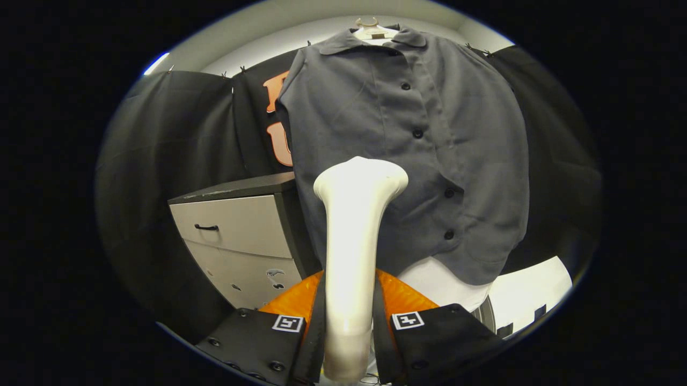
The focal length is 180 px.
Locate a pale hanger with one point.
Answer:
[371, 29]

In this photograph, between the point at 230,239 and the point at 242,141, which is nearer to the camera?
the point at 230,239

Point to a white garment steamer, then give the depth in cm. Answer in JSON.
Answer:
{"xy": [352, 258], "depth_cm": 11.5}

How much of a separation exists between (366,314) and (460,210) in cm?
23.6

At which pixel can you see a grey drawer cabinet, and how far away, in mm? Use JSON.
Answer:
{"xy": [236, 236], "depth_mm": 353}

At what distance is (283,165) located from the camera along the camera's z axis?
1043 mm

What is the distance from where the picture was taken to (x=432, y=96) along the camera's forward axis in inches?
8.39

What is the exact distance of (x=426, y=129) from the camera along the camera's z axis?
0.754ft

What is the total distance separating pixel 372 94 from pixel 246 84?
1253 millimetres

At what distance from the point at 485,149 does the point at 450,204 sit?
12.4cm

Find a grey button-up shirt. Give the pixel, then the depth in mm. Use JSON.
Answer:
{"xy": [408, 150], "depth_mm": 244}

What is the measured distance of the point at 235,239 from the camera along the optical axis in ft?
1.174

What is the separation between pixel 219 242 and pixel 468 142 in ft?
2.047

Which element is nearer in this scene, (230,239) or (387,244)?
(387,244)

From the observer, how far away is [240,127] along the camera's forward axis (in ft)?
3.121

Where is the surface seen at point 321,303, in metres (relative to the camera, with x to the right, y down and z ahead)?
(-0.016, 0.071, 0.087)

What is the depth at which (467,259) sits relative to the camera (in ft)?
0.799

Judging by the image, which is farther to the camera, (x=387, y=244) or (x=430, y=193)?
(x=387, y=244)

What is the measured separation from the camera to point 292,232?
31.6 cm

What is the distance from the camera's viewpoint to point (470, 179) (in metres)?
0.228

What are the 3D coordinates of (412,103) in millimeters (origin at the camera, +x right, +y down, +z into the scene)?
(101, -173, 222)
